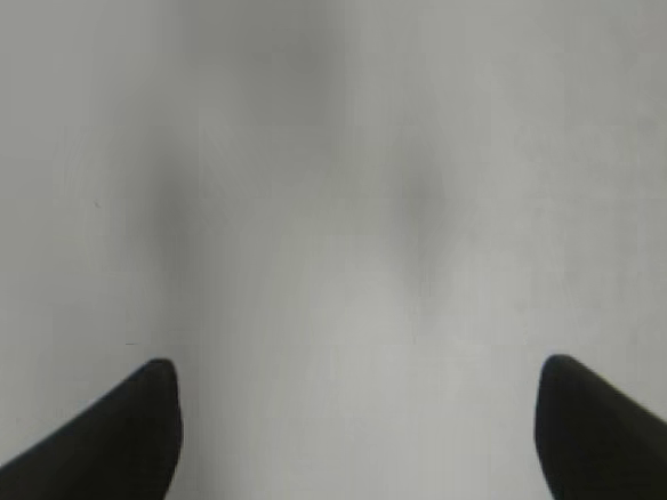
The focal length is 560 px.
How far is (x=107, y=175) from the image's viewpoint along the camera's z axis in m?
0.263

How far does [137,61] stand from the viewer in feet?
0.853

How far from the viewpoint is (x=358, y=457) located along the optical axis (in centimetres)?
26.3

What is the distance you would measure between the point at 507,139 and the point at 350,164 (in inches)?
2.81

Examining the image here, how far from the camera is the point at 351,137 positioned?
0.254 m

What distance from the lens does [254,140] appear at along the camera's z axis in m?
0.257

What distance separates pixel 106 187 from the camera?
26.4cm

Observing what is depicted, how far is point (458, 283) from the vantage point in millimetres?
254

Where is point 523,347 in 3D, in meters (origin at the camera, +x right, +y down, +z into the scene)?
(0.086, 0.044, 0.255)

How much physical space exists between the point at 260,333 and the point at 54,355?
98 millimetres

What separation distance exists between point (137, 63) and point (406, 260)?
153 millimetres

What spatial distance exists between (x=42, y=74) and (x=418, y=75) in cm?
17.4

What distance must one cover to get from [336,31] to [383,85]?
0.106 feet

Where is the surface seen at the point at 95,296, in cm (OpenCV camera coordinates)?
(-11.1, 2.1, 26.7)

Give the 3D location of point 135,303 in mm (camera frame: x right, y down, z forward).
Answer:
(-92, 25, 266)

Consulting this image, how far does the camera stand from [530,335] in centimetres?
25.4

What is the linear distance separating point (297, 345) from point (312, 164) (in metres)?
0.083

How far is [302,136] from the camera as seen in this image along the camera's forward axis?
0.838 ft
